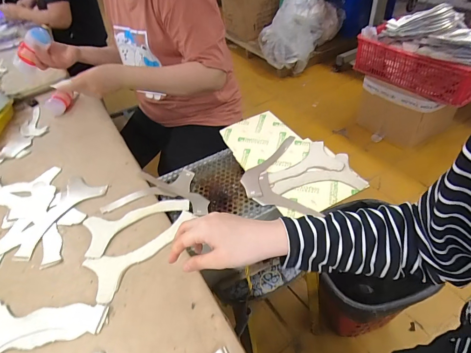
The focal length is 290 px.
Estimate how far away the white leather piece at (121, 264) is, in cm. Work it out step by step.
Endpoints: (96, 302), (189, 211)
Physical span ≈ 21.6 cm
Apparent span = sqrt((189 - 96)^2 + (302 - 211)^2) = 130 px
Distance from the camera = focal length * physical span / apparent span = 290 * 21.6 / 130 = 48.2 cm
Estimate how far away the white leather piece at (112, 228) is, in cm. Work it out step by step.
Endpoints: (83, 225), (188, 201)
Physical span ≈ 19.5 cm
Apparent span = sqrt((188 - 83)^2 + (225 - 201)^2) = 108 px
Distance from the camera = focal length * physical span / apparent span = 290 * 19.5 / 108 = 52.4 cm
